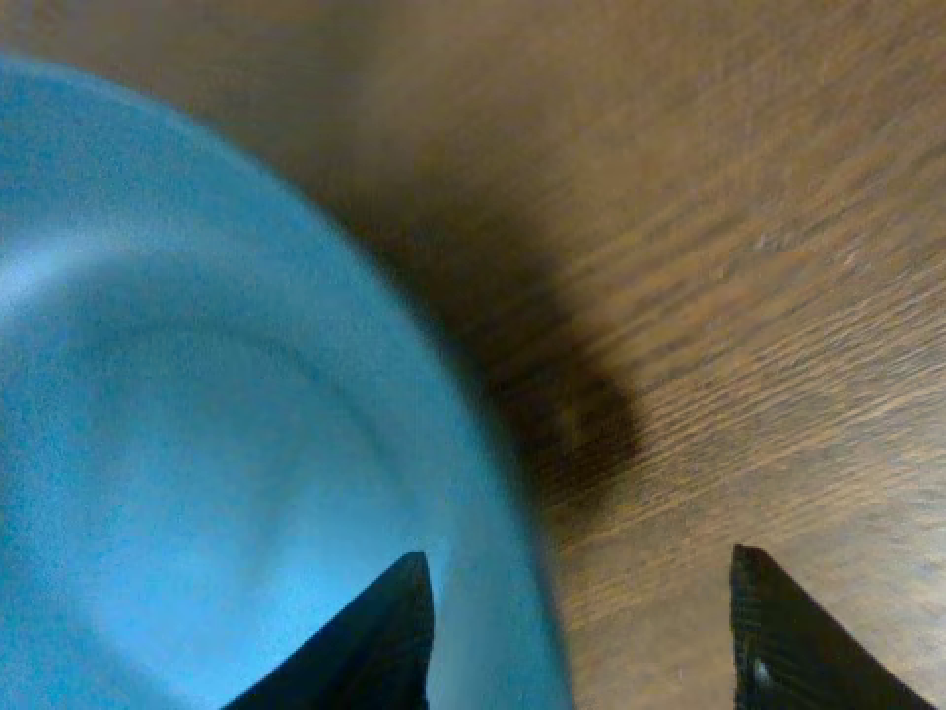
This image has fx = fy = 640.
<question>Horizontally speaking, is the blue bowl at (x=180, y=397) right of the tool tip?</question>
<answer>No.</answer>
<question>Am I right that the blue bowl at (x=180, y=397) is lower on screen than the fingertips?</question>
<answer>No.</answer>
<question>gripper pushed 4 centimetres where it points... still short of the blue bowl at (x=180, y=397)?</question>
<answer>Yes.</answer>
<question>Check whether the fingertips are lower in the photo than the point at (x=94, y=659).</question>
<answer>No.</answer>
